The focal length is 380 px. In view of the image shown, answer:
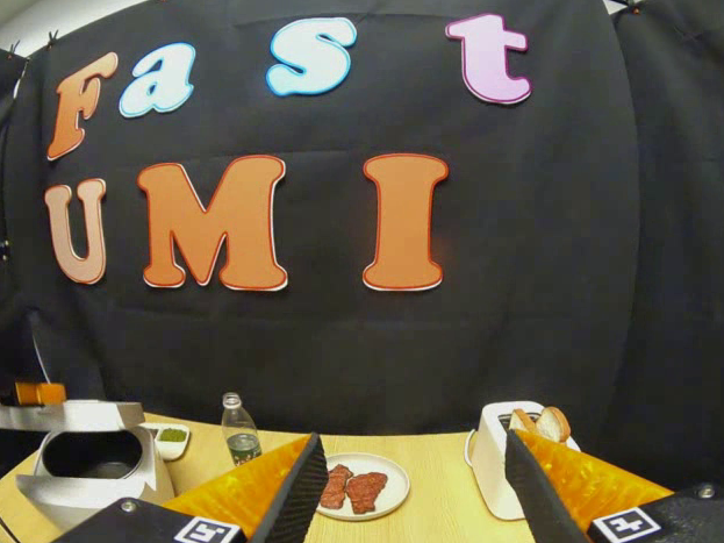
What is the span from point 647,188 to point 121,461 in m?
1.239

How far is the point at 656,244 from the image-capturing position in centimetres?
66.3

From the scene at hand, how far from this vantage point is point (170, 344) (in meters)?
0.827

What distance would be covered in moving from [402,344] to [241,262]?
0.404 m

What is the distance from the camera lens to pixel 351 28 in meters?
0.682

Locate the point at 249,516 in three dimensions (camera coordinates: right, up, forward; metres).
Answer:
(-0.035, -0.079, 0.082)

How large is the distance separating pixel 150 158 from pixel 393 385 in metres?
0.831

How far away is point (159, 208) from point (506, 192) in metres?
0.772

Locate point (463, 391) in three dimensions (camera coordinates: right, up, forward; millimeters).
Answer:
(229, -317, 801)

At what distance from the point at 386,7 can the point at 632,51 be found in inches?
26.52

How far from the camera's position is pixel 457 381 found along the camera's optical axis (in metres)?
0.798

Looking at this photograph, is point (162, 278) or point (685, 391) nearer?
point (685, 391)

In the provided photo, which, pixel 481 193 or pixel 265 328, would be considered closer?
pixel 481 193

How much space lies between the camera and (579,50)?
653mm

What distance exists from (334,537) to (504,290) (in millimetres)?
646

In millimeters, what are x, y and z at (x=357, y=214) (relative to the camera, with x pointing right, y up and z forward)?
(-11, 132, 754)

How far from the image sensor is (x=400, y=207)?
2.445ft

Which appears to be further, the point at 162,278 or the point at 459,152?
the point at 162,278

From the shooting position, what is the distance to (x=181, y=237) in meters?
0.771

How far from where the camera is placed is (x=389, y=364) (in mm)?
802

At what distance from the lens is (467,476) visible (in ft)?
1.947
